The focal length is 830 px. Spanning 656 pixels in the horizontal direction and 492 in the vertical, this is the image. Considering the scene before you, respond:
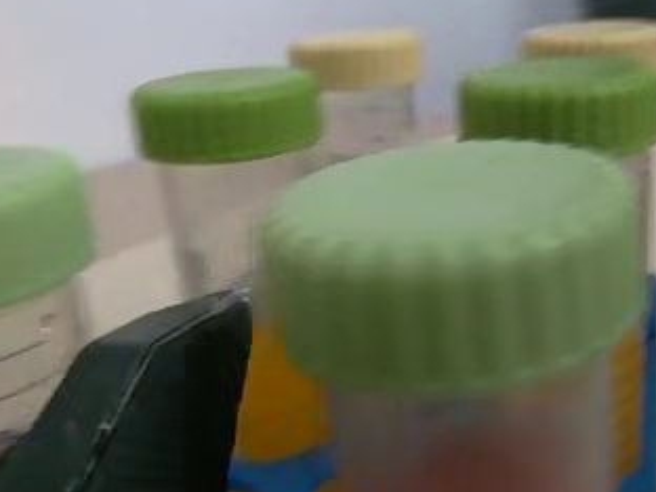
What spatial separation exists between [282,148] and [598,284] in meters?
0.098

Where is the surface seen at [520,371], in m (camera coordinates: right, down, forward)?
(0.014, 0.009, 0.061)

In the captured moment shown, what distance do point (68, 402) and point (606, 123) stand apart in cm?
8.7

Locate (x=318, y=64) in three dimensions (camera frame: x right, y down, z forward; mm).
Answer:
(-2, -46, 212)

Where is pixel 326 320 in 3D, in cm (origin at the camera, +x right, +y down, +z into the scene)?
(0.0, 0.6, 6.3)

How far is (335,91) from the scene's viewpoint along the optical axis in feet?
0.698

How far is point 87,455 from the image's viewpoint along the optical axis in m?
0.066

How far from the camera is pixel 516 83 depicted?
0.131 metres

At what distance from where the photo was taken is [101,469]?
65 millimetres

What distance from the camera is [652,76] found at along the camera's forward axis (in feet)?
0.415

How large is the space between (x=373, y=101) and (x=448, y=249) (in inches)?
6.30

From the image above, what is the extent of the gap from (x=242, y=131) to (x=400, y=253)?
9.3 centimetres

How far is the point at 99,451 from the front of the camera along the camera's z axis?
0.066 meters

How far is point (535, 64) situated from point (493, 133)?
0.019 m

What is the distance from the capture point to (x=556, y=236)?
0.059m

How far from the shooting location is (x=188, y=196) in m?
0.156

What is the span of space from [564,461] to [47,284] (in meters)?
0.060

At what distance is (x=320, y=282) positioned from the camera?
0.205ft
